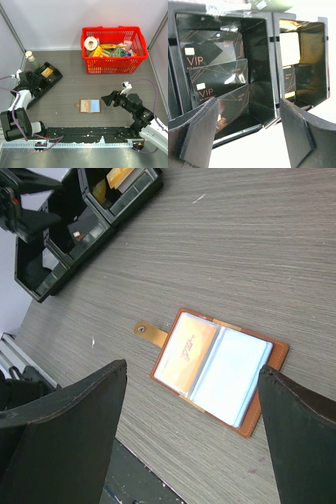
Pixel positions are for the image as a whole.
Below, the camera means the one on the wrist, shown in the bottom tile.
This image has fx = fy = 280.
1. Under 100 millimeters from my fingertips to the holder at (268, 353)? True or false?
False
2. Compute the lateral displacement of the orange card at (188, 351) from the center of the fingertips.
Left 7 millimeters
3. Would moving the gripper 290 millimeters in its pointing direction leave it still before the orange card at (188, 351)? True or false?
False
